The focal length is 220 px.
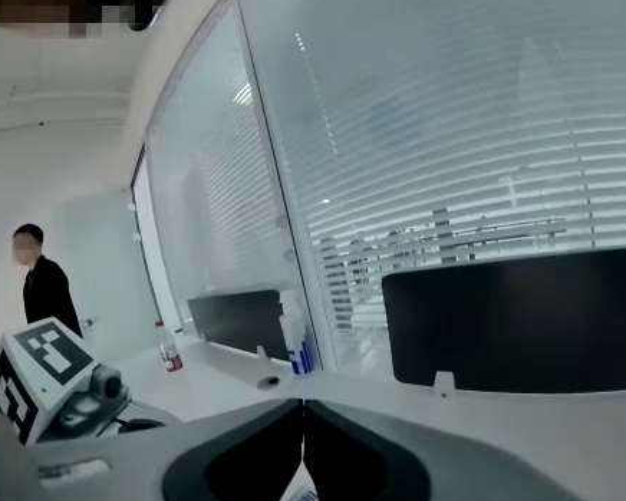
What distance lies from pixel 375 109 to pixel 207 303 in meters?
0.917

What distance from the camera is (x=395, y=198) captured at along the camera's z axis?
0.396 meters

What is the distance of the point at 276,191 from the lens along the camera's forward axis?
57.1 centimetres

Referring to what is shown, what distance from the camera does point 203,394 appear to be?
1.625 feet

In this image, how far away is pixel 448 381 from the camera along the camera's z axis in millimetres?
318

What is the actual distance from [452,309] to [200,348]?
107.9cm

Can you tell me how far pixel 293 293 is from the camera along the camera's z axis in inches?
21.61

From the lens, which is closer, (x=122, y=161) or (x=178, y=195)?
(x=178, y=195)

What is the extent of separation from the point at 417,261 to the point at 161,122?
4.894ft

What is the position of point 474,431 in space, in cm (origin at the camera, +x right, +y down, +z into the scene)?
(26.0, 26.9, 22.1)

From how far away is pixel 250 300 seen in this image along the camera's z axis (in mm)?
662

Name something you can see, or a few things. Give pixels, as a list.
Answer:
- person [43,287]

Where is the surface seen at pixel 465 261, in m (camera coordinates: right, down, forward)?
(0.251, 0.011, 0.318)

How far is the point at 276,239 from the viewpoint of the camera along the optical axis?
1.970 ft

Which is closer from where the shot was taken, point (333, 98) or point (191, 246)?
point (333, 98)

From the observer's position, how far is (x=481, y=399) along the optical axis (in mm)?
276

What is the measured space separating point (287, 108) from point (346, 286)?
0.468 meters

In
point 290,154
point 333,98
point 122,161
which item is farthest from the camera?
point 122,161
